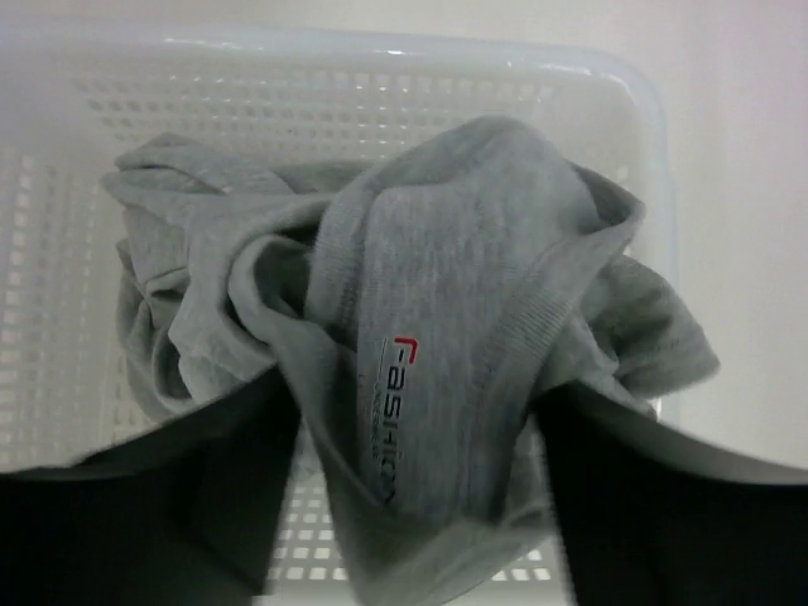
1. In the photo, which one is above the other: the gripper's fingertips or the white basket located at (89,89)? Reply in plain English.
The white basket located at (89,89) appears above the gripper's fingertips in the photo.
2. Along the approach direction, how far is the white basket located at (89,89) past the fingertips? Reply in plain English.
The white basket located at (89,89): 0.162 m.
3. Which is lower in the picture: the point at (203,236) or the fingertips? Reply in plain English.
In the picture, the fingertips appear lower than the point at (203,236).
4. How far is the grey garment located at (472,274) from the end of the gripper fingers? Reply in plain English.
It measures 0.045 m.
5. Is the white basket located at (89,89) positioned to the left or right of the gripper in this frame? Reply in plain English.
Hmm, left.
